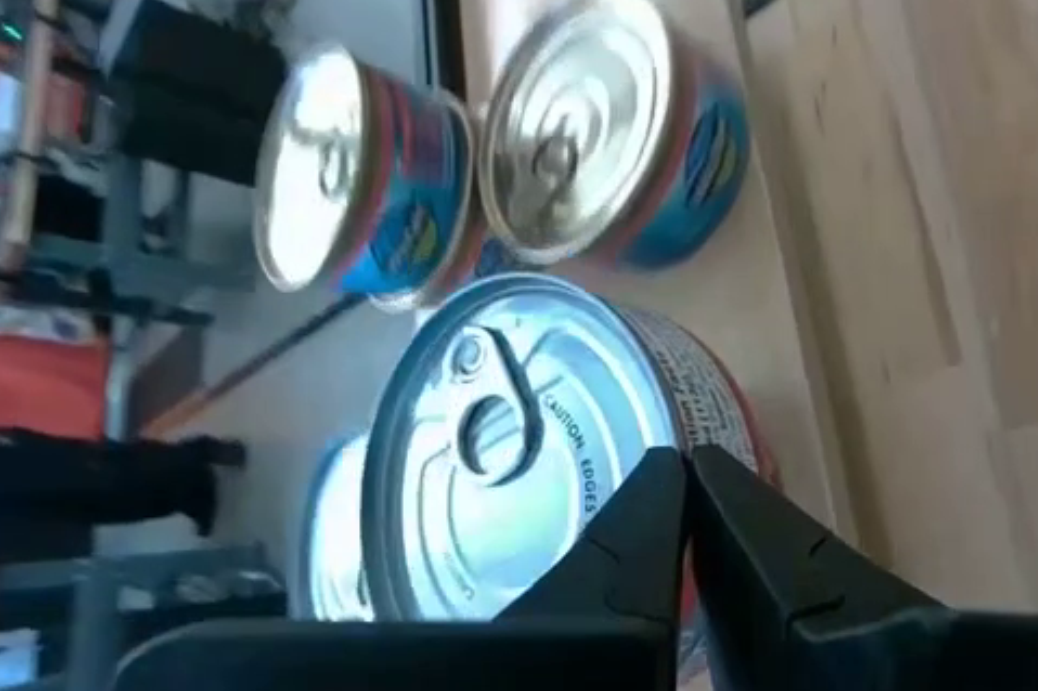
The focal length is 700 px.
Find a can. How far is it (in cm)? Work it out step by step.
Location: (612, 159)
Endpoints: (513, 249), (698, 47)
Size in the image = √((698 - 513)² + (249 - 47)²) = 274 px
Physical size ≈ 8.1 cm
Distance = focal length · physical size / size in the image = 700 · 8.1 / 274 = 20.7 cm
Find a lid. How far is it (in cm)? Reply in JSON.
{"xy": [525, 414], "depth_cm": 12.8}
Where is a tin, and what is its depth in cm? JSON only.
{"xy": [328, 579], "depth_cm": 24.1}
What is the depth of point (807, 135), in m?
0.26
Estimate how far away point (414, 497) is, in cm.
14.6
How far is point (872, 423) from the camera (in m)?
0.23
